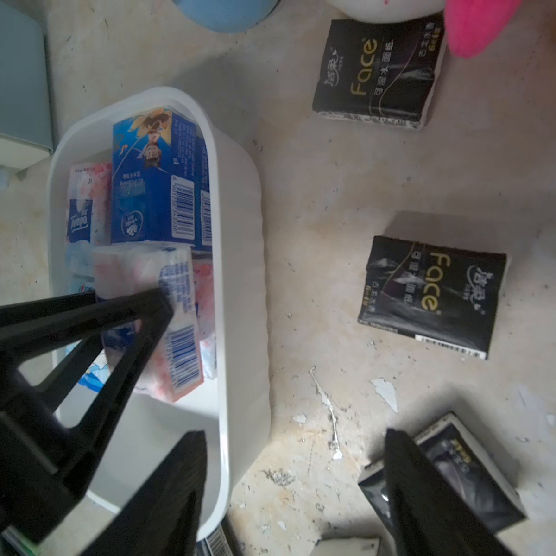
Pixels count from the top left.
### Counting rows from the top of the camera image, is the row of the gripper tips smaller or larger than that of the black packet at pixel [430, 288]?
larger

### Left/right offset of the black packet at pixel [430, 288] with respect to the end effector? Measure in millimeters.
70 millimeters right

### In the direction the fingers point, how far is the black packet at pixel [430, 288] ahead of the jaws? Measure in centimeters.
approximately 6.9 centimeters

